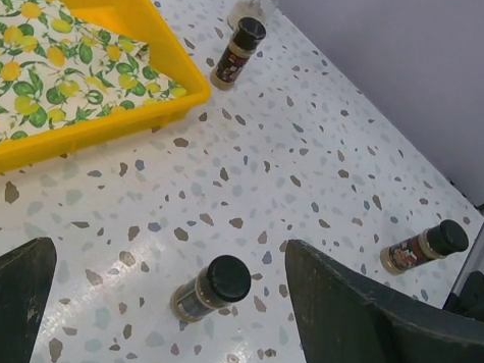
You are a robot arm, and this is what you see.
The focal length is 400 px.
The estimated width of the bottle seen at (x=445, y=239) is 36 millimeters.
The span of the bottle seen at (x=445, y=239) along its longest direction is 111 millimeters.
